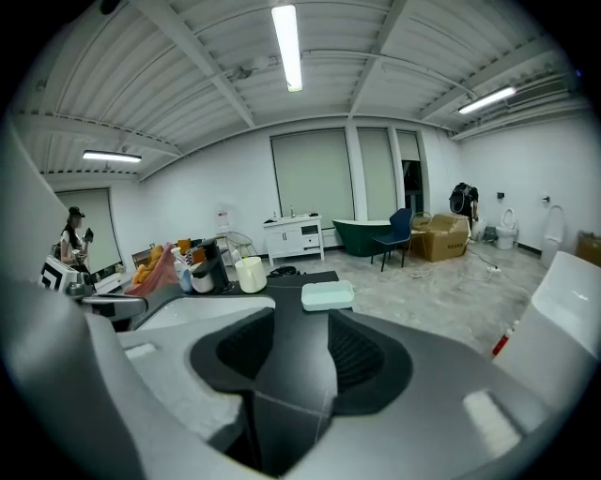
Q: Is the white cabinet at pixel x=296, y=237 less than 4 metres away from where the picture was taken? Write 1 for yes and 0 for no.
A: 1
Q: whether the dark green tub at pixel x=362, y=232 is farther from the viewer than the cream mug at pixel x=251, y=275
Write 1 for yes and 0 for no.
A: 1
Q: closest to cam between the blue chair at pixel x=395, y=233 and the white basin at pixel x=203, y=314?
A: The white basin
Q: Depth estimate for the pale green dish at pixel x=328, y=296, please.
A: Approximately 33.6 centimetres
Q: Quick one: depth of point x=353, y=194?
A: Approximately 281.3 centimetres
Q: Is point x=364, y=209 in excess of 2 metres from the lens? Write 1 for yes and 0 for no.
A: 1
